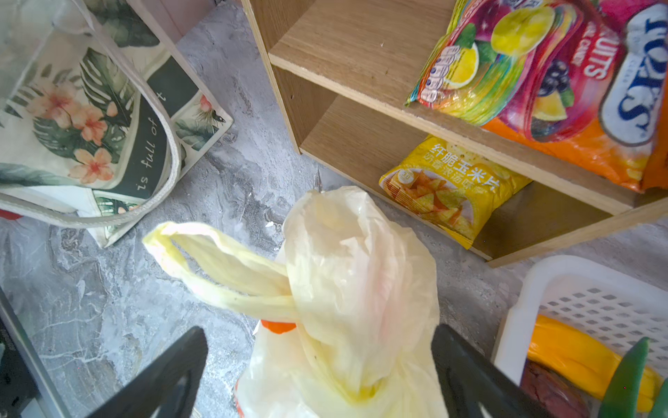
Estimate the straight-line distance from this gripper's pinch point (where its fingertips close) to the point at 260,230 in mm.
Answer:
277

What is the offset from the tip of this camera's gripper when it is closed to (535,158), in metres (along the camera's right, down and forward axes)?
(0.149, -0.080, 0.063)

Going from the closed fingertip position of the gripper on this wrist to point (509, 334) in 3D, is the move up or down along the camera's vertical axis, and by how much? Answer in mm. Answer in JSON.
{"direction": "down", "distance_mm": 44}

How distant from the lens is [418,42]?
0.700 ft

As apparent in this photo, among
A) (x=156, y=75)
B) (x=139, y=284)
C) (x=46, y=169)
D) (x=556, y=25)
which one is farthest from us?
(x=139, y=284)

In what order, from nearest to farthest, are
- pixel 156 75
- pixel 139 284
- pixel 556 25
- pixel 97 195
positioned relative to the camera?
pixel 556 25, pixel 97 195, pixel 156 75, pixel 139 284

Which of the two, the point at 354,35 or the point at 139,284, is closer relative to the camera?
the point at 354,35

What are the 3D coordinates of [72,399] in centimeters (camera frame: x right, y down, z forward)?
(-32.3, 24.0, 30.6)

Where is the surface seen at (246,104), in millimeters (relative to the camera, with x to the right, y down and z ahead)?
(-139, -186, 459)

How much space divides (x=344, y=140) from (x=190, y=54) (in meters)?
0.45

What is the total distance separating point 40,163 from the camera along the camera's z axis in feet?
0.73

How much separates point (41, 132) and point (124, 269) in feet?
0.73

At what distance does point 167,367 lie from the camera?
71 millimetres

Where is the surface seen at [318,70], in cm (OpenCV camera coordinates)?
(0.1, -12.0, 22.0)

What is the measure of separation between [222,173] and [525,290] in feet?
1.36

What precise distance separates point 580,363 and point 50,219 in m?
0.54

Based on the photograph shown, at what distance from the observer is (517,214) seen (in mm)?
276

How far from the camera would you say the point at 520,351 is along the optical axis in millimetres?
176

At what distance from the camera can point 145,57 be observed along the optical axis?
0.959 feet

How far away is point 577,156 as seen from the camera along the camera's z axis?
0.469 feet

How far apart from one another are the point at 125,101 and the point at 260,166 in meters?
0.19

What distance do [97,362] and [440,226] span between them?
48.6 cm

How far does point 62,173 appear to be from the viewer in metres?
0.24

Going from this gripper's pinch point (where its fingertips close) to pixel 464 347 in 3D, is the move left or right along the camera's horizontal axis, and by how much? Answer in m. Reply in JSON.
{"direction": "right", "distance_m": 0.050}

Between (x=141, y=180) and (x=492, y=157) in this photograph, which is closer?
(x=492, y=157)

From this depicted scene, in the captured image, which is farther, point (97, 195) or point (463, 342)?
point (97, 195)

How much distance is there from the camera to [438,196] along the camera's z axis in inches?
11.46
